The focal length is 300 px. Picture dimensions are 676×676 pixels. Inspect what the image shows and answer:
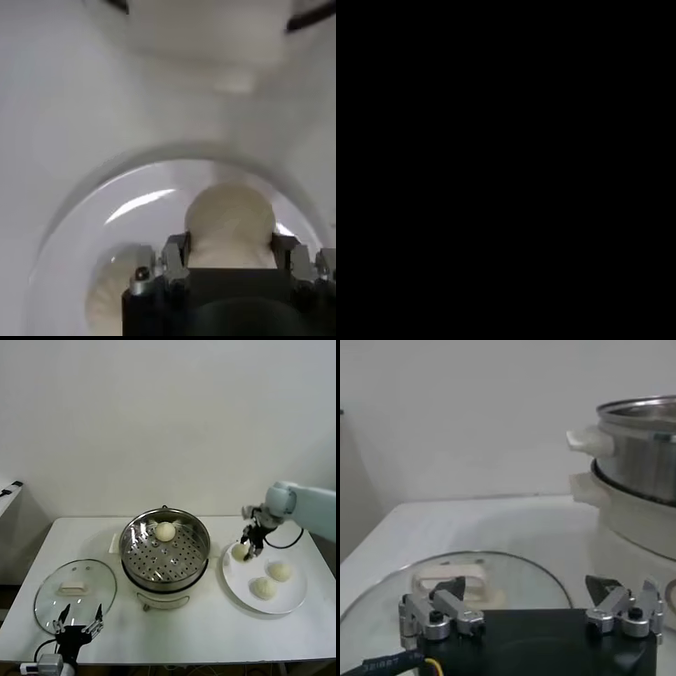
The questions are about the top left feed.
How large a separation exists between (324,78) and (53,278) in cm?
39.8

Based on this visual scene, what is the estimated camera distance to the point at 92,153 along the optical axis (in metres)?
0.37

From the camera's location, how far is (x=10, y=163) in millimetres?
370

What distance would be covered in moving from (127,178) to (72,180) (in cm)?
7.3

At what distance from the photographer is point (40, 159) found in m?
0.37

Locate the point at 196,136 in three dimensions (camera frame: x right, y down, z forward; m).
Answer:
(0.036, -0.038, 0.360)

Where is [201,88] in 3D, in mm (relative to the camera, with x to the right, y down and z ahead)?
(42, -98, 365)

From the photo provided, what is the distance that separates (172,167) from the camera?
332mm

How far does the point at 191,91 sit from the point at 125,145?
103mm

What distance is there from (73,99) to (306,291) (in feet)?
1.07

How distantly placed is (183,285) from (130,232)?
0.700 feet

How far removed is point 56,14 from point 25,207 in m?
0.23

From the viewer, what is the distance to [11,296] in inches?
14.08

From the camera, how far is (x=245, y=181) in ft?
1.14

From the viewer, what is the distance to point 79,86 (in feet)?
1.23

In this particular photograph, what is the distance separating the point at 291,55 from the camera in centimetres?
36.1

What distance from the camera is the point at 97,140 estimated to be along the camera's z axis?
14.44 inches

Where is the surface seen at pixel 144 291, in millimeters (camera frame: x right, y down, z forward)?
(-10, 58, 144)
